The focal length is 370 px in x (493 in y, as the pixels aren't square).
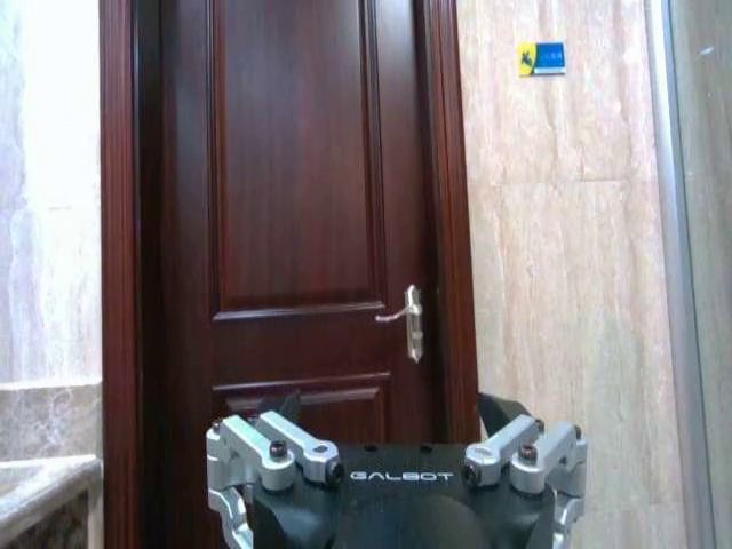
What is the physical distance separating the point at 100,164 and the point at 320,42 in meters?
0.577

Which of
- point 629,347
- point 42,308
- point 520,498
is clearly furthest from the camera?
point 629,347

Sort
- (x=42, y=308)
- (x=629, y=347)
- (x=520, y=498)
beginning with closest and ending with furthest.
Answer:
(x=520, y=498) → (x=42, y=308) → (x=629, y=347)

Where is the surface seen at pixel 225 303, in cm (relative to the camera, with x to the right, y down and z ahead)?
(-37.9, 5.0, 93.1)

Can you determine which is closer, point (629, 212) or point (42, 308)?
point (42, 308)

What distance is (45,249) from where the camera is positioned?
0.809 metres

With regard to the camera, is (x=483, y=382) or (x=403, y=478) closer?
(x=403, y=478)

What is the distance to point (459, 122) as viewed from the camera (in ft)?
2.954

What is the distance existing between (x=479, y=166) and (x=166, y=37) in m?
0.838

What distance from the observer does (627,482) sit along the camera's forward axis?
888mm

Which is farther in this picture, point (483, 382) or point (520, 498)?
point (483, 382)

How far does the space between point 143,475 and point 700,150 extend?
142.2 cm

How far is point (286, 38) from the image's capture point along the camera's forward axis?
0.983 m

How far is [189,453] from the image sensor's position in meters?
0.898

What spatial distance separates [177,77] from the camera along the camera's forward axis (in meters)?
0.943

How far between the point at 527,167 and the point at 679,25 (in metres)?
0.476

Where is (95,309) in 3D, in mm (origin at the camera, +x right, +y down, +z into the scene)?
(-623, 54, 811)

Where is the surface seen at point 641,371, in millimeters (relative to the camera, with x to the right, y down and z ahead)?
(653, 175, 913)

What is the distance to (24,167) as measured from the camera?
819 millimetres

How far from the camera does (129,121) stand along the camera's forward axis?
830 millimetres

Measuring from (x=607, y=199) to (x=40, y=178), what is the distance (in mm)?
1347

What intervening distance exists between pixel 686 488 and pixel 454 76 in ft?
3.042

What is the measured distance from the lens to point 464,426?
84.9 centimetres
